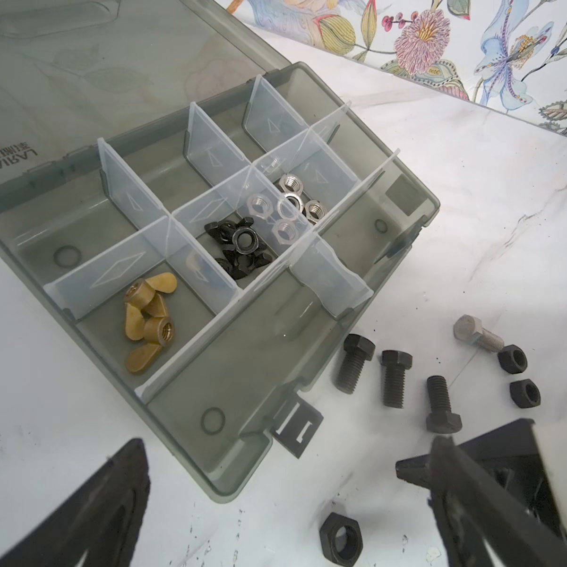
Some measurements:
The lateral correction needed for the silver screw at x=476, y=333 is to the right.
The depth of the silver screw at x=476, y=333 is 30.2 centimeters.
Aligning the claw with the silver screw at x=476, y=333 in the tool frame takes 18.0 centimeters to the right and 9.4 centimeters down.
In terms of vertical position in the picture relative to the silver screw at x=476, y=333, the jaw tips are further down.
